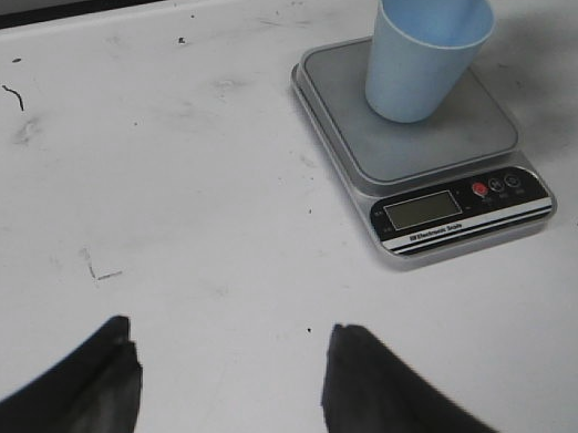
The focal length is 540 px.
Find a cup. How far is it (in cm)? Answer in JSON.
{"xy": [431, 33], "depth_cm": 40.5}
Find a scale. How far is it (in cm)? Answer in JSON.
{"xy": [443, 186], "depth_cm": 40.8}
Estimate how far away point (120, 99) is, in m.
0.468
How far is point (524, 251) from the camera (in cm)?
40.8
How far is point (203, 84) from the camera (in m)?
0.482
